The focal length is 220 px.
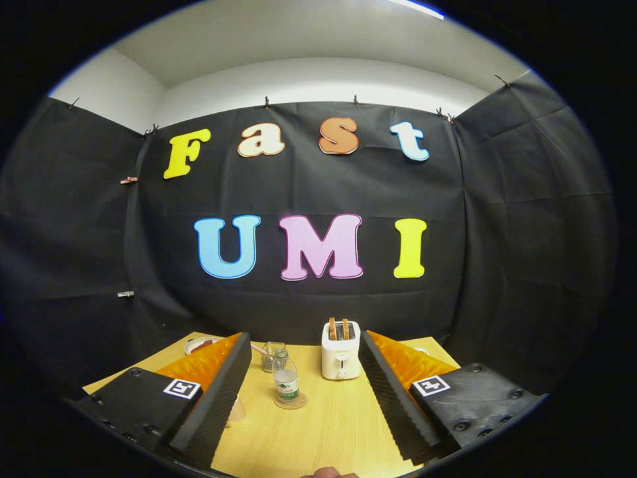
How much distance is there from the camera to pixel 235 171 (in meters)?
0.917

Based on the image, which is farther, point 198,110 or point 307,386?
point 198,110

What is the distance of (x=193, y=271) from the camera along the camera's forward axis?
2.829ft

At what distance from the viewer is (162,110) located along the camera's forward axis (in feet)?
3.353

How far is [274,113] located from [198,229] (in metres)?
0.799

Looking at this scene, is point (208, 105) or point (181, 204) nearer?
point (181, 204)

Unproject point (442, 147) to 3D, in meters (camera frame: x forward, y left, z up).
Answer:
(0.973, -0.697, 0.590)

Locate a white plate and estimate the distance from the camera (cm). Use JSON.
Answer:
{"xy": [198, 342], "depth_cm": 69.7}

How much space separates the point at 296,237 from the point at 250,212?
23.9cm

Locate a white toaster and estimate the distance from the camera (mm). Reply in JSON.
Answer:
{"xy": [340, 352], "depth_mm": 514}

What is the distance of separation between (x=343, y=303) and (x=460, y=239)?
0.678m

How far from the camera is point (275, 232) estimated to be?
88.0 centimetres

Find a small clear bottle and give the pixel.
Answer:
[286,379]

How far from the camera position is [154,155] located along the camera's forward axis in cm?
93.0

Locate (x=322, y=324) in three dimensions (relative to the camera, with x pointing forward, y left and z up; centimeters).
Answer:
(84.7, -2.2, -40.9)

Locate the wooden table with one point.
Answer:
(315, 431)

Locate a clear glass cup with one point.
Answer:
[272, 355]

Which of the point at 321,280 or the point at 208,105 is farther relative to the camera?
the point at 208,105

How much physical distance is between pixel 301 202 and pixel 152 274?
87.2 centimetres

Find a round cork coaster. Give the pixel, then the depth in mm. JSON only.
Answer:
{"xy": [300, 402], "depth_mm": 413}

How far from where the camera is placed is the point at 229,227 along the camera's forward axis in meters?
0.883

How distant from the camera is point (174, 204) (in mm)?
892

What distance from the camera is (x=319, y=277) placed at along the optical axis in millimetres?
864
